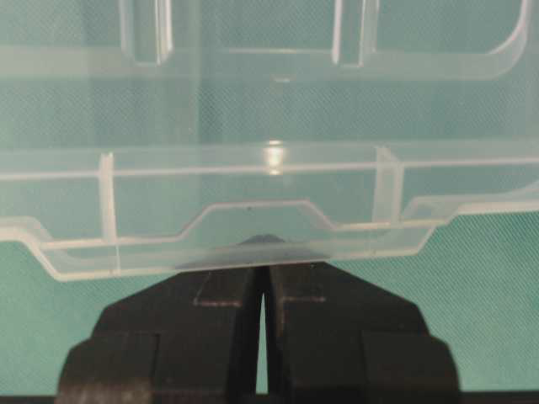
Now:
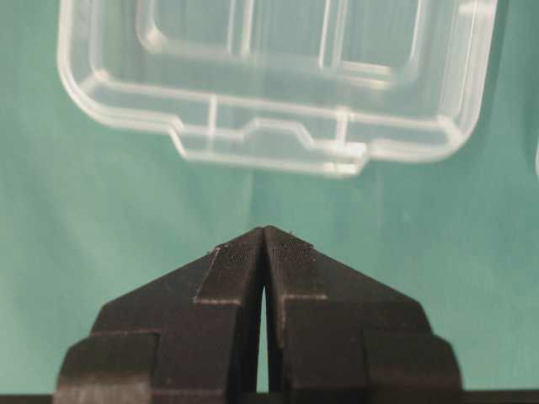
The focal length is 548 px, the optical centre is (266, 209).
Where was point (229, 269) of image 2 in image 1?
on the gripper
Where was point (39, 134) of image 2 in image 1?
out of view
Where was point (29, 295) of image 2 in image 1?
out of view
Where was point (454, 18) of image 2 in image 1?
out of view
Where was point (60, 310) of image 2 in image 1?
out of view
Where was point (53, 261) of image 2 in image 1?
out of view
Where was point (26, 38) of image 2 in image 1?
out of view
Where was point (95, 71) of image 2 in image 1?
out of view
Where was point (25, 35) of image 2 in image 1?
out of view
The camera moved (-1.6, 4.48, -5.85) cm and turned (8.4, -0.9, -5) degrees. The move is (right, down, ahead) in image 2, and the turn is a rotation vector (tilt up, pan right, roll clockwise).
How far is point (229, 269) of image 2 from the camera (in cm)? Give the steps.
Match in image 1: it moves with the camera, so can't triangulate
Depth by eye ≈ 10.5 cm
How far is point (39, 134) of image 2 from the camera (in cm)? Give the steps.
Match in image 1: out of view, so can't triangulate
Depth by eye ≈ 25.5 cm
